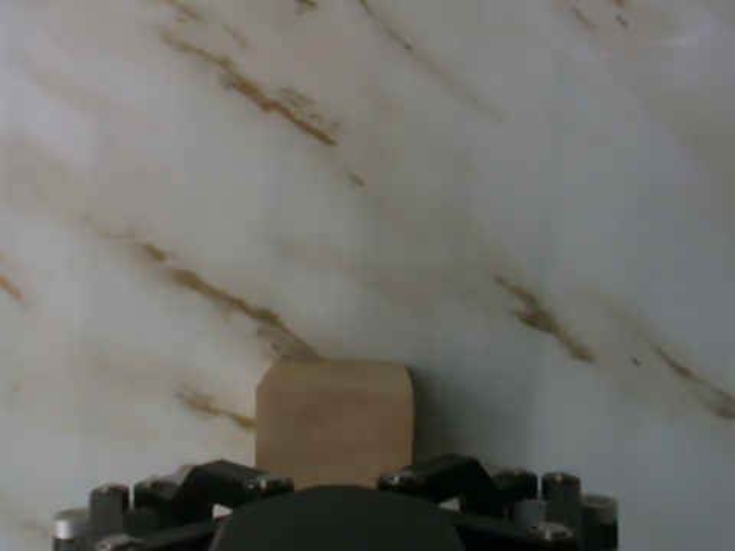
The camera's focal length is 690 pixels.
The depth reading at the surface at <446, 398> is 31.6 cm.
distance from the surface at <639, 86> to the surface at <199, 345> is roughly 22.5 cm
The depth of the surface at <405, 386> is 25.7 cm.
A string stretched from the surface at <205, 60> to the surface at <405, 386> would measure 16.7 cm.
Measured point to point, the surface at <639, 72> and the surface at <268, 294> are 18.9 cm apart.
